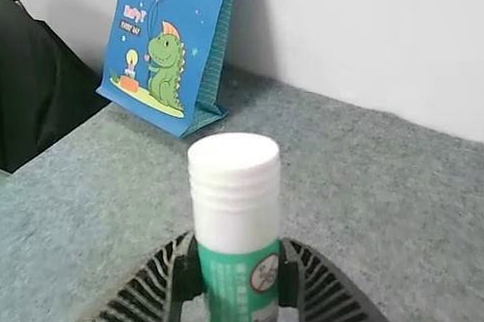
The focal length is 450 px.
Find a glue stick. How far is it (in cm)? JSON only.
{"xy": [234, 166], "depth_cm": 10.7}
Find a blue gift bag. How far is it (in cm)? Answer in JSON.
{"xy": [170, 29], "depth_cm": 59.6}
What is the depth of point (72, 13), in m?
0.82
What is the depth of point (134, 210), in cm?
53.4
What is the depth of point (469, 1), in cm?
41.6
